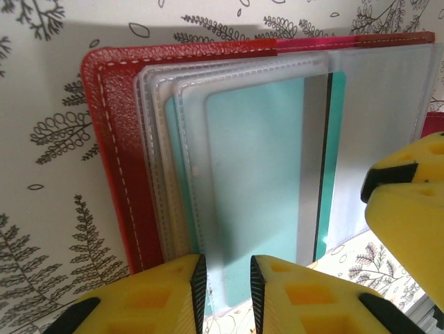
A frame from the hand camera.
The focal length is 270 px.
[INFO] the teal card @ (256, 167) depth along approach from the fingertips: 12 millimeters
